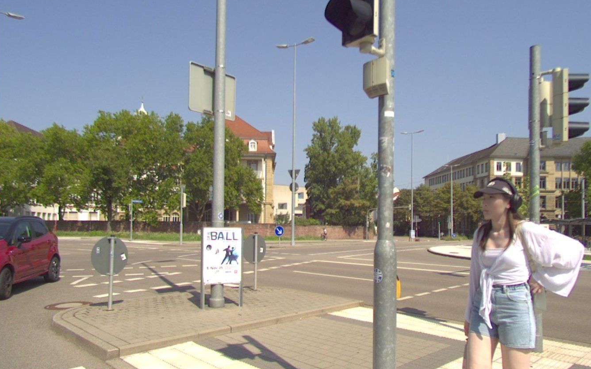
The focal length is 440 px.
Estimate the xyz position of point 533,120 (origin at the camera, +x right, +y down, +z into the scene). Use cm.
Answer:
(274, -71, 520)

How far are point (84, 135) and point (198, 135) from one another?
1650 cm

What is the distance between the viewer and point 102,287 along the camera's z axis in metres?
10.4

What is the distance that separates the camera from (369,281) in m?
11.3

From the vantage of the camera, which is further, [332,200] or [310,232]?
[332,200]

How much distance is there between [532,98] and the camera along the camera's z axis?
5571 millimetres

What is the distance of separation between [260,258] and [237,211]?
60.6 metres

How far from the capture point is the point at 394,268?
580 inches

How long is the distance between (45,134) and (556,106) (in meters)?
82.5

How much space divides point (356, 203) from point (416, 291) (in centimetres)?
6781

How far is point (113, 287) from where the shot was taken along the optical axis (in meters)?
10.4

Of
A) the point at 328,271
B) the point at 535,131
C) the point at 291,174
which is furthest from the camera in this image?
the point at 291,174

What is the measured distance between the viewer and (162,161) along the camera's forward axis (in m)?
64.9

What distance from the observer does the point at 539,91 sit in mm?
5333

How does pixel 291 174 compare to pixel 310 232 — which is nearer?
pixel 291 174

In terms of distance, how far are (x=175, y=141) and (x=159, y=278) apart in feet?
182

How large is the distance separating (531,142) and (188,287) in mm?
7753

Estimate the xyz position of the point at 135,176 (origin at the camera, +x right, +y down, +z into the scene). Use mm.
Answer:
(-23242, -1132, 63989)

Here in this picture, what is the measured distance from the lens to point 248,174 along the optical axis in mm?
69525

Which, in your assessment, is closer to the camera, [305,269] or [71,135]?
[305,269]

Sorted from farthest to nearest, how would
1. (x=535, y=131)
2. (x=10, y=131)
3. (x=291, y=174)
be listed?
(x=10, y=131) → (x=291, y=174) → (x=535, y=131)

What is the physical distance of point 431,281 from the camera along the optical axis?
11356 millimetres

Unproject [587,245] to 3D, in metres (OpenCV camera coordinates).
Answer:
(1.63, 0.33, 2.48)
